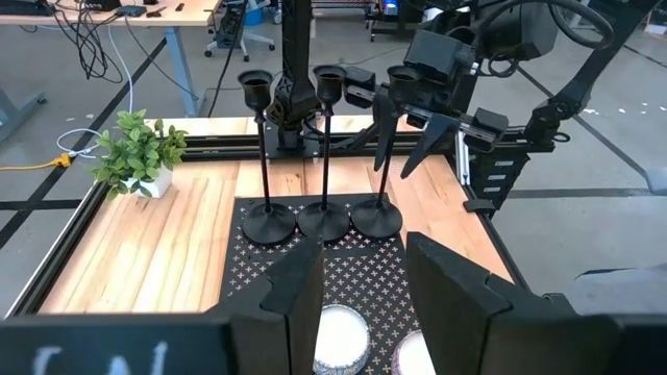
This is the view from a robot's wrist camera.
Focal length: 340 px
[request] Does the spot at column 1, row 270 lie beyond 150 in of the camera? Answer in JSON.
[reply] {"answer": false}
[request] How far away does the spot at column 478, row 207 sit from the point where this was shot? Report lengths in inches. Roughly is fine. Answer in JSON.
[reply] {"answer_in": 26}
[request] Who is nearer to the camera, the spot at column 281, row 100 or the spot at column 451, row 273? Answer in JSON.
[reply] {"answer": "spot at column 451, row 273"}
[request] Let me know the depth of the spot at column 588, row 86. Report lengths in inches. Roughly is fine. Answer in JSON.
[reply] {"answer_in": 27}
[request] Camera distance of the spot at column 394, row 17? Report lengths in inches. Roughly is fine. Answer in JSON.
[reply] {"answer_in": 161}
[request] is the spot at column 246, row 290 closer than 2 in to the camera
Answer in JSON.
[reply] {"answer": false}
